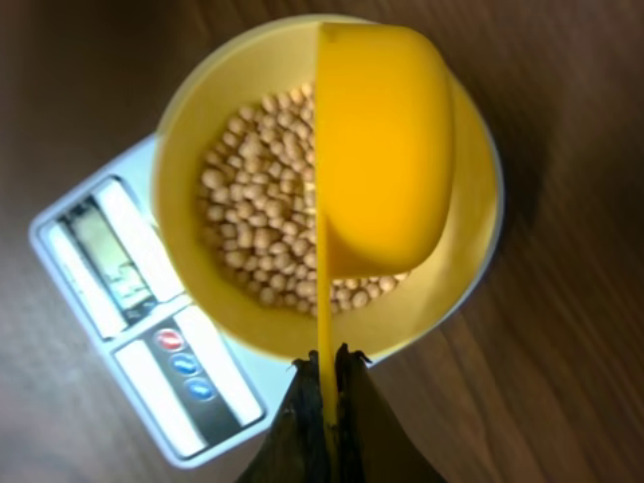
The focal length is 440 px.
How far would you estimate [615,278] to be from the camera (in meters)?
0.23

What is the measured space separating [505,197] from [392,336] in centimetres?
11.2

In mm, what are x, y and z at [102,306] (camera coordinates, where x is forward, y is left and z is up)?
(220, 112, -33)

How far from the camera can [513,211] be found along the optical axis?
0.752ft

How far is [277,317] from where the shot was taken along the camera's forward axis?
0.559 feet

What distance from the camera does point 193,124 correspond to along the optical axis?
0.16 meters

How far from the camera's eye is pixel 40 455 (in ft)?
0.79

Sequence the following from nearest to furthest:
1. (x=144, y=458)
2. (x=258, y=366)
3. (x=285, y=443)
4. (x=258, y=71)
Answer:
(x=285, y=443) < (x=258, y=71) < (x=258, y=366) < (x=144, y=458)

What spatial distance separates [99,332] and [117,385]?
0.120 feet

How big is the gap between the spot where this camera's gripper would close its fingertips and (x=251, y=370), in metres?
0.13

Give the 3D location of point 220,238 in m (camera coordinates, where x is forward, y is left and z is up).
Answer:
(0.174, 0.040, 0.001)

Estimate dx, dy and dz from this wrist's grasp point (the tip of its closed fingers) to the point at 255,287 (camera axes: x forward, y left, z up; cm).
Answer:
(7.9, 2.6, 1.6)

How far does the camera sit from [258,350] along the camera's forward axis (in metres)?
0.15

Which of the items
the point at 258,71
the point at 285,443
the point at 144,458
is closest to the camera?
the point at 285,443

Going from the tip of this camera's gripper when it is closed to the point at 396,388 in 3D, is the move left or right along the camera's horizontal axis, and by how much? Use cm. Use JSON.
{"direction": "right", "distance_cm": 4.1}

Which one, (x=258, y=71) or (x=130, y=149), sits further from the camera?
(x=130, y=149)

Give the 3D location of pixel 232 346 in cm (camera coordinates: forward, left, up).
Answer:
(21.3, 4.4, -5.2)

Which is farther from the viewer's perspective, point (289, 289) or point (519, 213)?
point (519, 213)

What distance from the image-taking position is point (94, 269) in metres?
0.22

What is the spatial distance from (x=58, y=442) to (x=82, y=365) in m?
0.05

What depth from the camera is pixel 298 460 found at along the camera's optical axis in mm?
61

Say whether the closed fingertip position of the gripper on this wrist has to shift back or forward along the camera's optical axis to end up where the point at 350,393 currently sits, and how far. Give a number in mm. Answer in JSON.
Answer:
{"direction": "back", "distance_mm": 20}

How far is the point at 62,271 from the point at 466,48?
0.24 m

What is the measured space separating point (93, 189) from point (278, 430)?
0.629 feet

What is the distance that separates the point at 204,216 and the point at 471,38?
16.7 cm

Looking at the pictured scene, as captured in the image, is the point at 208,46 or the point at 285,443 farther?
the point at 208,46

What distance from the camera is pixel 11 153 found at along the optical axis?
0.23 m
